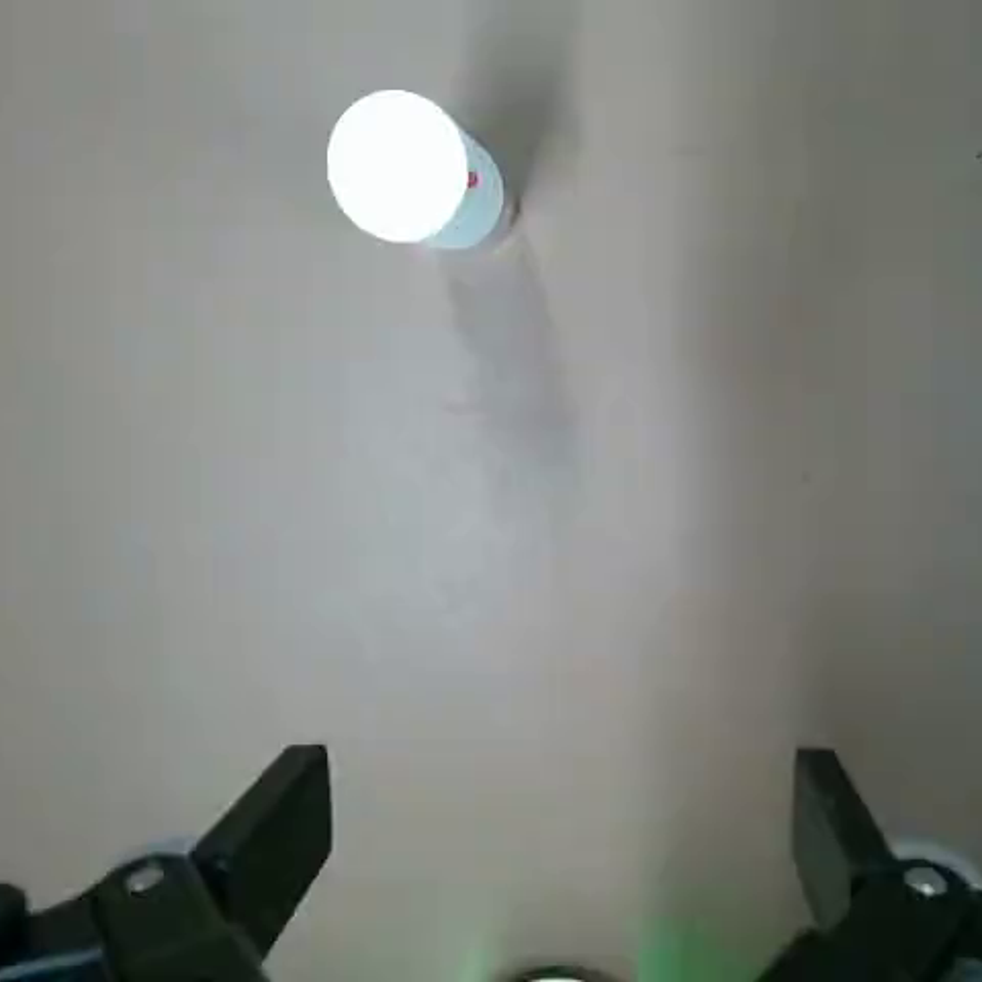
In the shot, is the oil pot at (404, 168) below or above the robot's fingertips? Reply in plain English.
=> The oil pot at (404, 168) appears above the robot's fingertips in the shot.
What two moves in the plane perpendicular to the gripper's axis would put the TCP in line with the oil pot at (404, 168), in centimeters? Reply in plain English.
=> The alignment correction needed for the oil pot at (404, 168) in the tool frame is 8.1 cm to the left and 16.6 cm up.
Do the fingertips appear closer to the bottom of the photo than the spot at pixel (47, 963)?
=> No.
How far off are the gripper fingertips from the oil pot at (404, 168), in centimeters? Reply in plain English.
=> The separation between the fingertips and the oil pot measures 26.8 cm.
